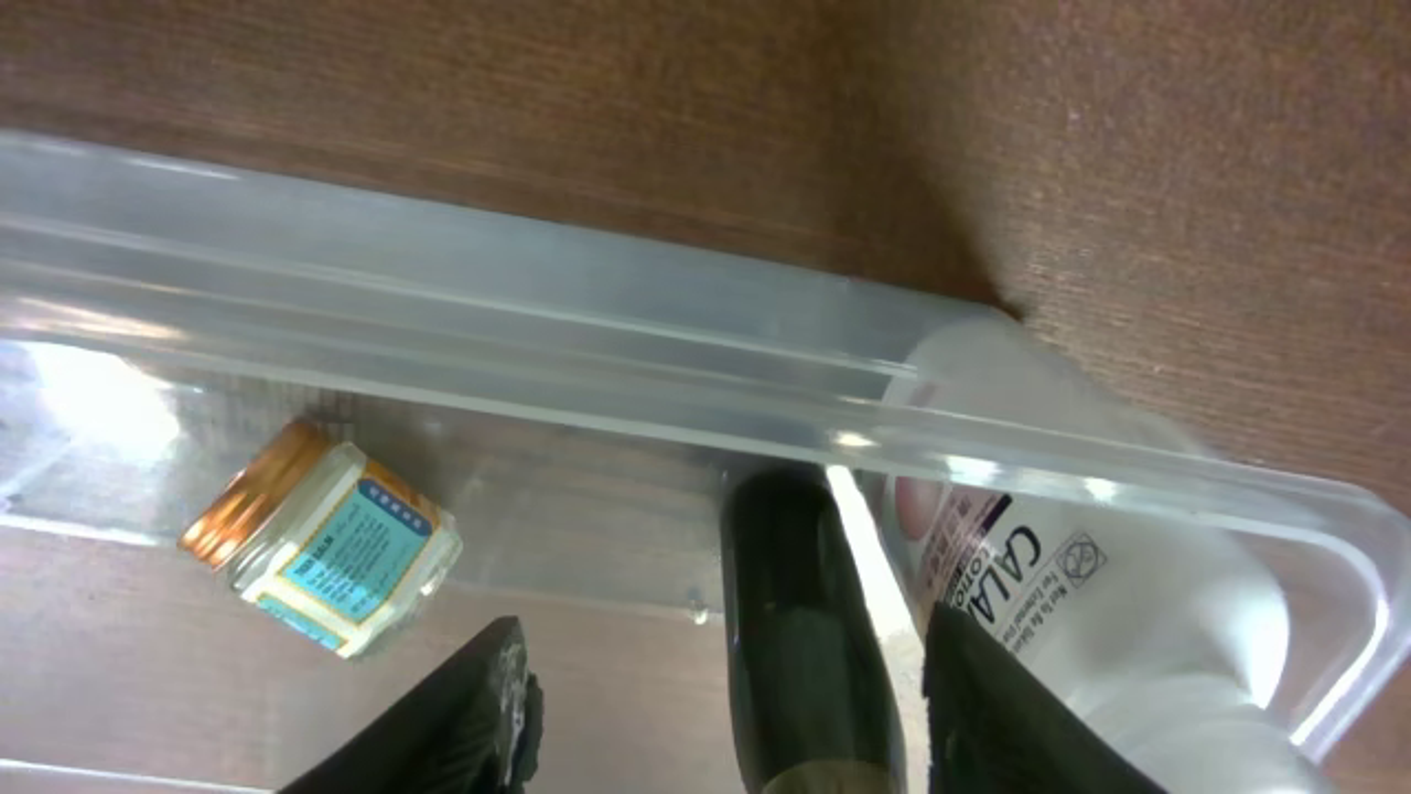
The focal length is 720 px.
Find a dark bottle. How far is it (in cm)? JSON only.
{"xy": [821, 746], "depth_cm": 13.1}
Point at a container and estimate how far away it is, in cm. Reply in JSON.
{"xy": [569, 367], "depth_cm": 18.2}
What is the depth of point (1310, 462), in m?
0.20
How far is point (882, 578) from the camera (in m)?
0.21
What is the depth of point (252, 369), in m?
0.18
